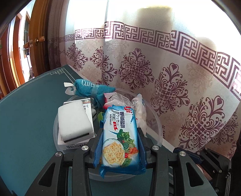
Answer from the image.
How far are the bowl at (157,125) and the point at (120,90) from each other?
Options: 137 mm | 264 mm | 510 mm
137 mm

The bowl at (157,125) nearer to the lens than the cracker packet at (119,136)?
Options: No | Yes
No

The point at (120,90) — depth?
Options: 158 mm | 426 mm | 96 mm | 259 mm
259 mm

